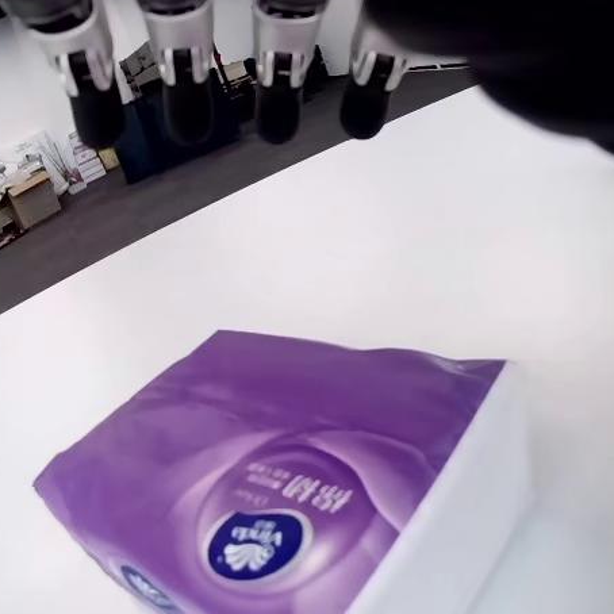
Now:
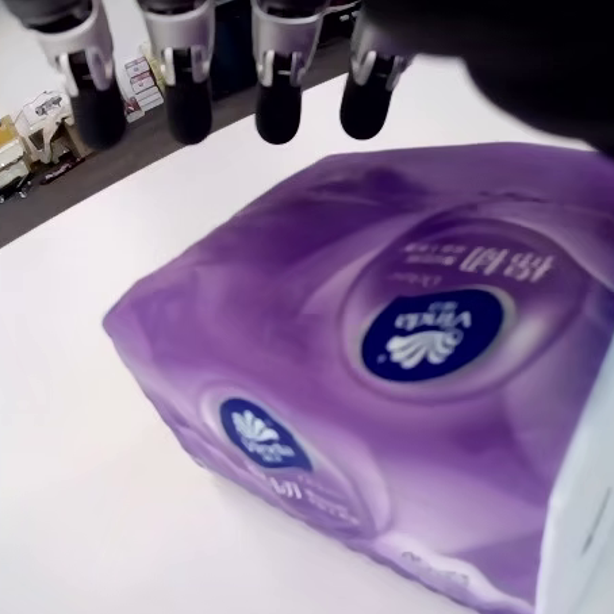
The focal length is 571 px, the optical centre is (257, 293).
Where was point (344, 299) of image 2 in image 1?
[200, 506]
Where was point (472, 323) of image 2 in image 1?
[281, 543]
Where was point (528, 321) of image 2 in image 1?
[319, 546]
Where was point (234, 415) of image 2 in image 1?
[130, 575]
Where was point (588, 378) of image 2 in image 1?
[353, 593]
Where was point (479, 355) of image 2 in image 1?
[282, 568]
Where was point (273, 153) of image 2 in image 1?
[197, 268]
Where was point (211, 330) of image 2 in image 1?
[111, 513]
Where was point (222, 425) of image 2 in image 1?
[125, 578]
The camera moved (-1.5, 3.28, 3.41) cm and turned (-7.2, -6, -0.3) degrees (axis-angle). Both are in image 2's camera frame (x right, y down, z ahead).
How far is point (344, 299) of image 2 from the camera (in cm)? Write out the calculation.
Match in image 1: (200, 506)
Lens distortion: too large to triangulate
Depth ≈ 9.7 cm
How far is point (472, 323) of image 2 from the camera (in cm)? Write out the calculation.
Match in image 1: (281, 543)
Lens distortion: too large to triangulate
Depth ≈ 7.7 cm
